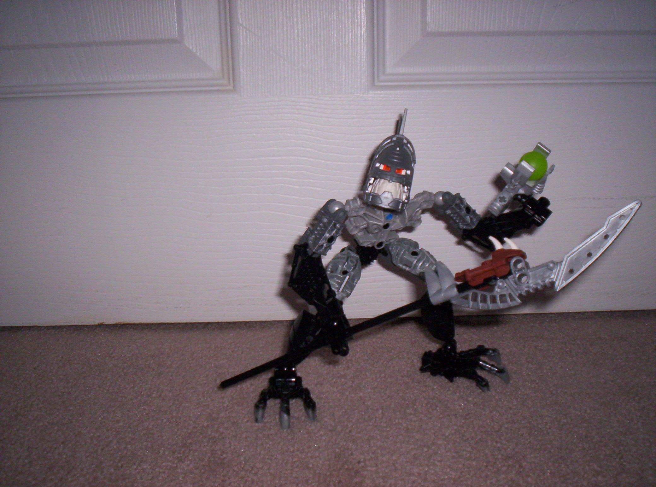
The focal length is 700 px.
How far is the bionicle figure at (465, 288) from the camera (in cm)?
42.3
